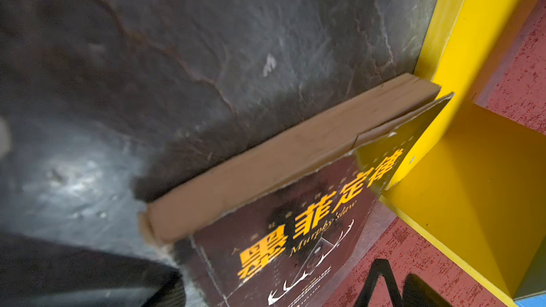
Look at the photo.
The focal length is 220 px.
**Question:** Horizontal alignment with the book requires moving which way, left or right?
**Answer:** left

